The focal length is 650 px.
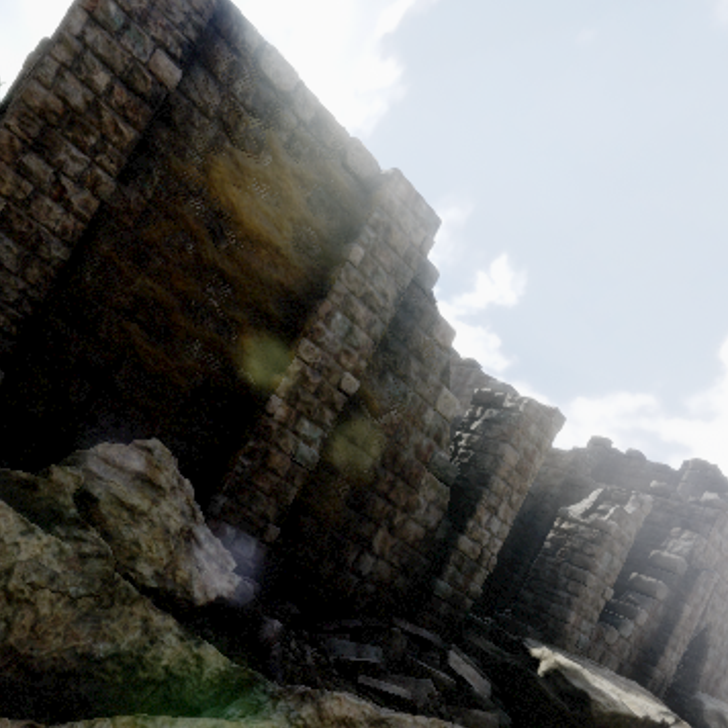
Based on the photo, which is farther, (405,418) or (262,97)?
(405,418)

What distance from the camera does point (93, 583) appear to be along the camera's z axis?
222 inches

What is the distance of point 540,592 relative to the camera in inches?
638

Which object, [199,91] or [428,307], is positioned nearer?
[199,91]

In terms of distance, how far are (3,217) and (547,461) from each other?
69.4 feet

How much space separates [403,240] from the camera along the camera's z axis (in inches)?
432

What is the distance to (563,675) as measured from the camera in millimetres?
10990

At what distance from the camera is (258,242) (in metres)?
9.56

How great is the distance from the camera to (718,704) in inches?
730

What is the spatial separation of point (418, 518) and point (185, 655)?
699 cm

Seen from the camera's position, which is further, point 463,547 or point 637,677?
point 637,677

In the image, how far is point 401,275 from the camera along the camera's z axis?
11.0 metres

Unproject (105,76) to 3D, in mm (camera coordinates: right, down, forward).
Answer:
(-3074, -3347, 7786)

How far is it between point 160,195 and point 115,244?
2.98 ft

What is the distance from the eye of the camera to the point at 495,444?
1353 cm

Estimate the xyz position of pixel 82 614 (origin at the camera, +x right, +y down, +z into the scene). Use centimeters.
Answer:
(-260, 232, 550)

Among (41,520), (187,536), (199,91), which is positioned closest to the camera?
(41,520)

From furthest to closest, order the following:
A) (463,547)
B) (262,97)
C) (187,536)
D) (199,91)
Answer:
(463,547) > (262,97) > (199,91) > (187,536)

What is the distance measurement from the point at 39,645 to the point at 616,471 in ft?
106

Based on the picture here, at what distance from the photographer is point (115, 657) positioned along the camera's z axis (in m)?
5.53

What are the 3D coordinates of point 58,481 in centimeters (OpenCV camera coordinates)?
(-299, 114, 593)

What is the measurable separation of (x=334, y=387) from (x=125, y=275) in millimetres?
3640

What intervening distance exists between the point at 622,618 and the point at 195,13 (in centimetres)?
1700
